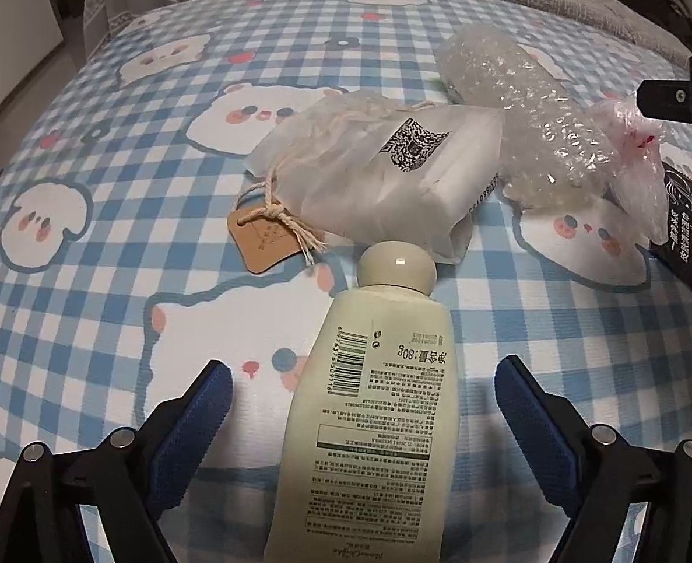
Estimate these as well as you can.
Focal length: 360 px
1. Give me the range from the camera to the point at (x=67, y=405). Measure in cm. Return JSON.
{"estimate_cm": 12.2}
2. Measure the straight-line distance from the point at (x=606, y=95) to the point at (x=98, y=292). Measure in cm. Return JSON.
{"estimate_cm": 42.4}
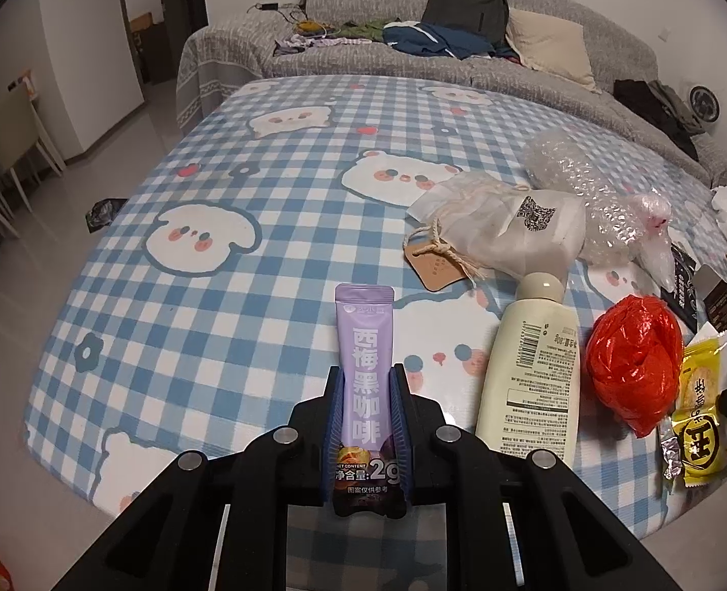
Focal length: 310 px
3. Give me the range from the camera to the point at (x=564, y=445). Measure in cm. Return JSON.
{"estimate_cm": 11.5}
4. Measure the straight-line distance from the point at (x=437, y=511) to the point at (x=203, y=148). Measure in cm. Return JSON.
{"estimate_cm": 38.0}
